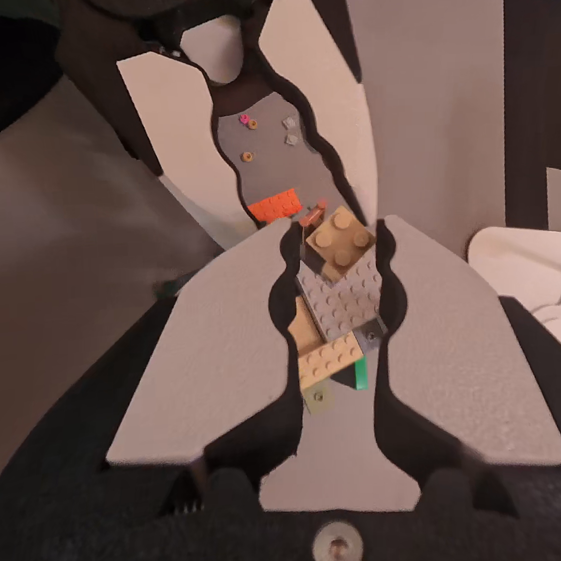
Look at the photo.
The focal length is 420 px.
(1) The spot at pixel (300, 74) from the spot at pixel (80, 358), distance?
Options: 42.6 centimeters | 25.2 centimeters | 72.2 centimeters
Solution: 25.2 centimeters
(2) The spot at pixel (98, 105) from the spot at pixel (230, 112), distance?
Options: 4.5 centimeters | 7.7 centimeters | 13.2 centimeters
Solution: 7.7 centimeters
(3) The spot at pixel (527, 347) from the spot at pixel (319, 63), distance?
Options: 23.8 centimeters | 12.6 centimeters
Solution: 12.6 centimeters
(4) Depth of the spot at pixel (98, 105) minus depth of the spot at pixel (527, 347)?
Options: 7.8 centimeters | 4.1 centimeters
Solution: 7.8 centimeters
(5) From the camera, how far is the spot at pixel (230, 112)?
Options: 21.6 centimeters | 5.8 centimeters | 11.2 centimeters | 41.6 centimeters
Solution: 21.6 centimeters
